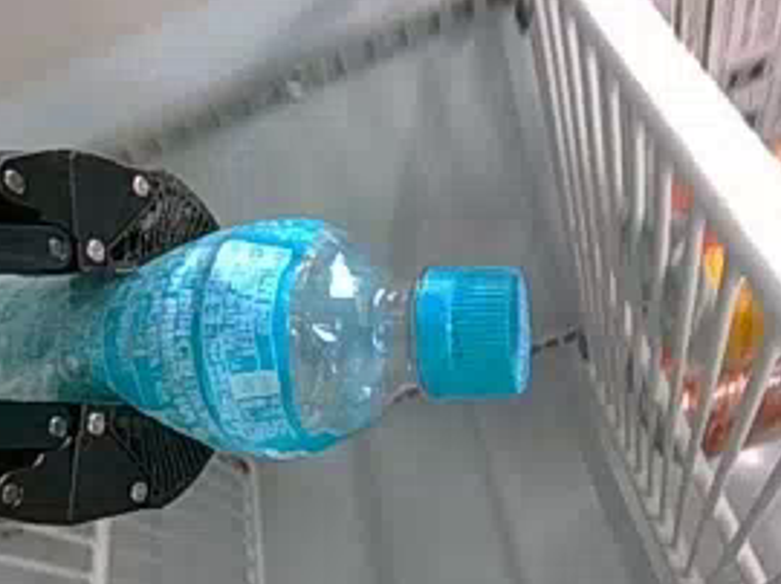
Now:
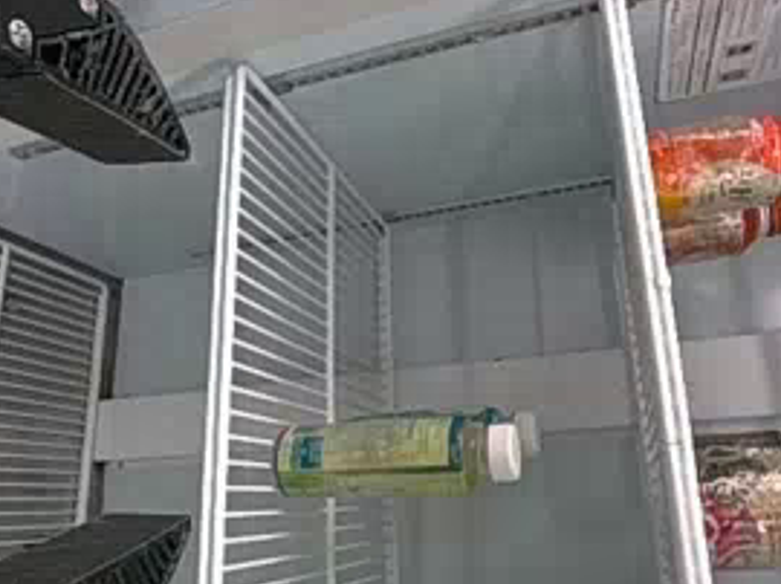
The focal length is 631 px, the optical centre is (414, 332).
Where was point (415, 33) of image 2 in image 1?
[171, 93]
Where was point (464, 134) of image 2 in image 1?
hidden
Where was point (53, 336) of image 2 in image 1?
out of view
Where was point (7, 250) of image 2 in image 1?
out of view
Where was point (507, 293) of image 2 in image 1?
[455, 536]
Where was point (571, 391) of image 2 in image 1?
out of view
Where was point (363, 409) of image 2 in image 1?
out of view
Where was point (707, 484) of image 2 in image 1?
out of view
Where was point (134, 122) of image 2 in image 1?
moved
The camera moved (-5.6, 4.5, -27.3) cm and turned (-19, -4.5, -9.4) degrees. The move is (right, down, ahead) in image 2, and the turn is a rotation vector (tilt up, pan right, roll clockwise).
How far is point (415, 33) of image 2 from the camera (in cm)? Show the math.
In image 1: (171, 93)
Lens distortion: small
With the camera's turn undone = (171, 93) rotated by (19, 4.5, 9.4) degrees = (249, -224)
Shift in y = -224 - 33 = -257 px
Pixels from centre = -224 - 332 = -556 px
Depth = (focal length * move down - pixels from centre * move ahead) / shift = (631 * 4.5 - (-556) * (-27.3)) / (-257) = (2839.5 - 15178.8) / (-257) = -12339.3 / (-257) = 48.0 cm
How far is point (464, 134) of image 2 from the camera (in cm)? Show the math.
In image 1: hidden, so can't triangulate
Estimated depth ~ 61.9 cm
